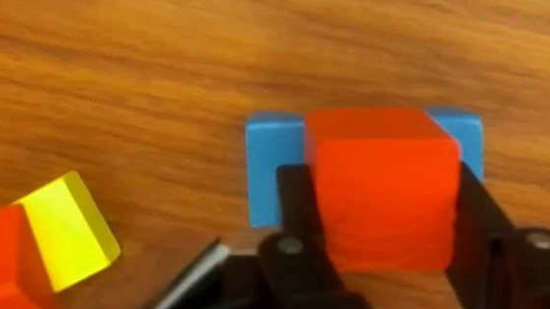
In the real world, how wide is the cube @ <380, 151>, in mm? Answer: 29 millimeters.
